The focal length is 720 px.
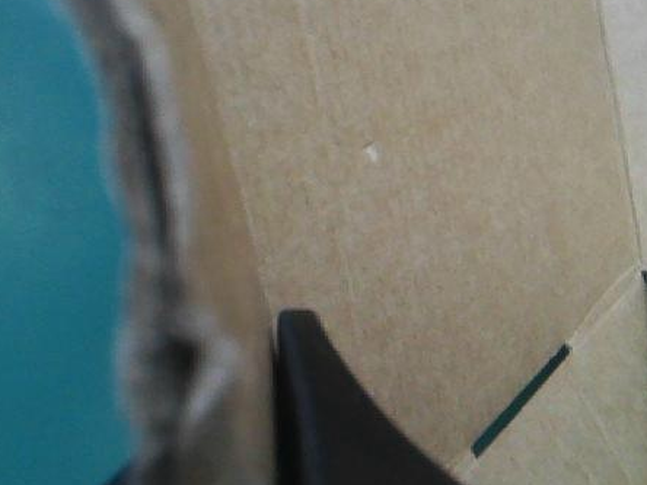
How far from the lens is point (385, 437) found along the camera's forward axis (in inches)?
3.24

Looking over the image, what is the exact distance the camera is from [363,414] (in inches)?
3.43

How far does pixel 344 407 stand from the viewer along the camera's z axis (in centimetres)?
8.8

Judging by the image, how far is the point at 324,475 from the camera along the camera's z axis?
0.074m

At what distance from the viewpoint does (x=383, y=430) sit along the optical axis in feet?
0.276

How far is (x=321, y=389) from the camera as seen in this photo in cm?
9.2

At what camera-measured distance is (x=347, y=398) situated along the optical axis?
0.297 feet
